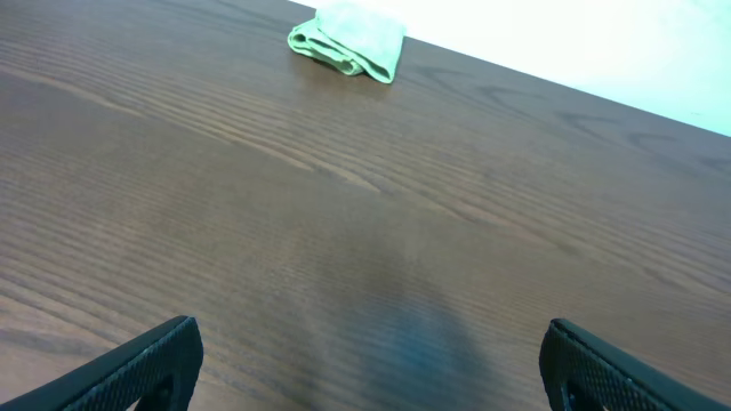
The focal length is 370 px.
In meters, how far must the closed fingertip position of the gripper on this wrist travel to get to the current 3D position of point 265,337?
0.145

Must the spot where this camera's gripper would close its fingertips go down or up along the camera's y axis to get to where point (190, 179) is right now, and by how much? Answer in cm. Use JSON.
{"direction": "up", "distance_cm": 5.5}

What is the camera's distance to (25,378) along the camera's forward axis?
18.3 cm

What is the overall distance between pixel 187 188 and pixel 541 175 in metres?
0.337

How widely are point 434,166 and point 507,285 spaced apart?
135mm

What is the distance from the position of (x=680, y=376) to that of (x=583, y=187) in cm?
19.1

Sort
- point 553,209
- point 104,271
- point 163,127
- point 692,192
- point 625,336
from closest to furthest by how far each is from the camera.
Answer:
point 104,271, point 625,336, point 163,127, point 553,209, point 692,192

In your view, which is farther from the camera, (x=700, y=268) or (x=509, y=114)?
(x=509, y=114)

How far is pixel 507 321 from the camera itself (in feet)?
0.850

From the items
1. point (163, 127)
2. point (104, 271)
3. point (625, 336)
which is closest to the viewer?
point (104, 271)

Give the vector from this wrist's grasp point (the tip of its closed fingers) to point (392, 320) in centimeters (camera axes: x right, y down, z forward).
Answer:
(1.6, 4.1, 14.8)

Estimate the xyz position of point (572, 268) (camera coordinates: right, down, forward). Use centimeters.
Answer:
(16.9, 5.2, 30.5)

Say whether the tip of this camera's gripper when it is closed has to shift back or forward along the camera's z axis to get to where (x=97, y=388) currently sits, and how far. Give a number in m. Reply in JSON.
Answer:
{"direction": "back", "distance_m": 0.034}

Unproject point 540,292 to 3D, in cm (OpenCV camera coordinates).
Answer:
(13.1, 6.6, 28.2)

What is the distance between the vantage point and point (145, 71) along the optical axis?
37.5 cm

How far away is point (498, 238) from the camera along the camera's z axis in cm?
31.4

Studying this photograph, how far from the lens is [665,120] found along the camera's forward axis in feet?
1.796

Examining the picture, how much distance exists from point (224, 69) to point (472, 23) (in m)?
0.362

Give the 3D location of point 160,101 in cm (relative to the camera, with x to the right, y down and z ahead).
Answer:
(-19.7, -10.0, 34.8)

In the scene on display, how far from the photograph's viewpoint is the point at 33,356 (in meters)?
0.190

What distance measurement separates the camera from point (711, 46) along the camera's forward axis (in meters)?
0.502

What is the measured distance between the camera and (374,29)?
0.474 meters

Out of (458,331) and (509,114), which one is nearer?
(458,331)

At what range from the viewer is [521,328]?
0.258m

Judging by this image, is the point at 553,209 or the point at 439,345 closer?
the point at 439,345

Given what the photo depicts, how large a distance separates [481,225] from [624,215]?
168mm

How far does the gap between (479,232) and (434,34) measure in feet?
1.250
